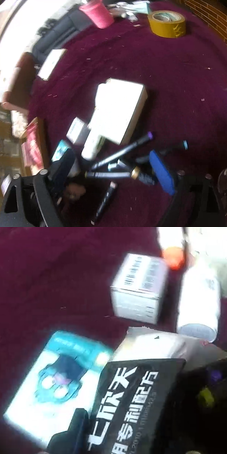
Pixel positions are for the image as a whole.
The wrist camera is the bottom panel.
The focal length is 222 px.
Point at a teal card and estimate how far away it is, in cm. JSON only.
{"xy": [56, 384], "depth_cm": 14.3}
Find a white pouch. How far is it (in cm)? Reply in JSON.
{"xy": [154, 343], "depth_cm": 11.4}
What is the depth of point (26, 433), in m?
0.13
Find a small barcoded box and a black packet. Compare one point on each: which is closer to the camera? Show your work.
Small barcoded box: at (140, 290), depth ~ 15.4 cm
Black packet: at (133, 437), depth ~ 8.4 cm
Comparison: 8.4 < 15.4
Answer: black packet
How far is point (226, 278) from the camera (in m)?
0.17
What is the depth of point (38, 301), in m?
0.20
